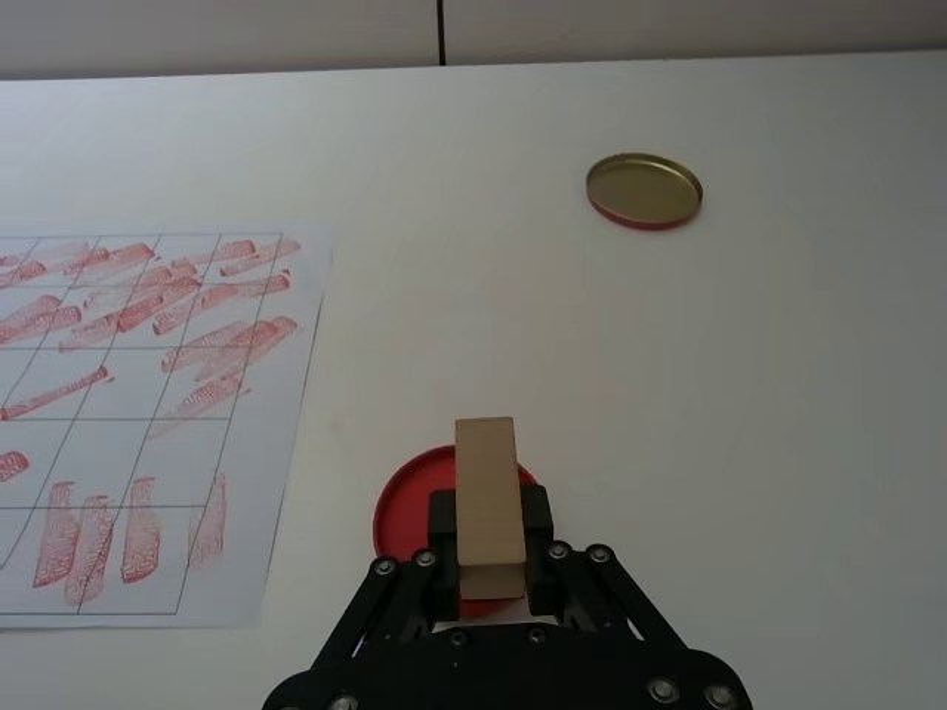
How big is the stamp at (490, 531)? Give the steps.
Real size ≈ 5.1 cm
Edge pixels: (485, 417), (493, 599)
Apparent size = sqrt((493 - 485)^2 + (599 - 417)^2) = 182 px
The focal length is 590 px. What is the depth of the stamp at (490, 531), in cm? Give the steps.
Depth = focal length * real size / apparent size = 590 * 5.1 / 182 = 16.5 cm
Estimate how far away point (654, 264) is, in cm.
31.1
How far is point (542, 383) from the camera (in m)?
0.27
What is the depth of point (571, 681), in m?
0.10
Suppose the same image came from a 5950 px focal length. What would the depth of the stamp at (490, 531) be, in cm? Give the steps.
Depth = focal length * real size / apparent size = 5950 * 5.1 / 182 = 166.7 cm
